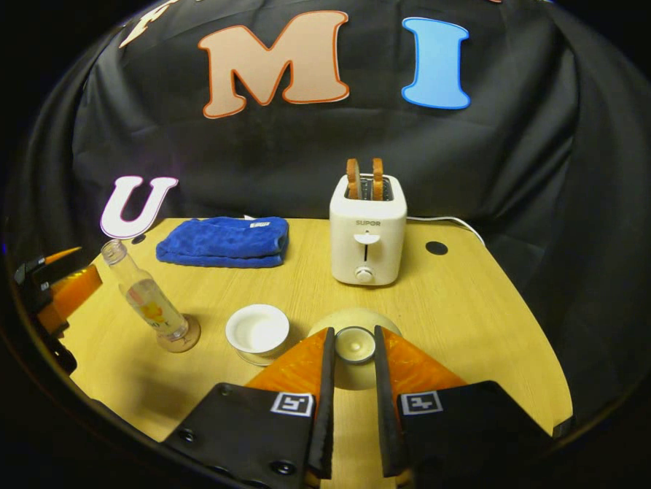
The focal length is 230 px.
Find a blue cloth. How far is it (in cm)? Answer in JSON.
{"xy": [220, 241], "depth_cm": 48.5}
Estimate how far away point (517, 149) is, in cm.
47.1
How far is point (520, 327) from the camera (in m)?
0.31
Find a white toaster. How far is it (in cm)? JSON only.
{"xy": [366, 221], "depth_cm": 35.2}
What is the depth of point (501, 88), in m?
0.39
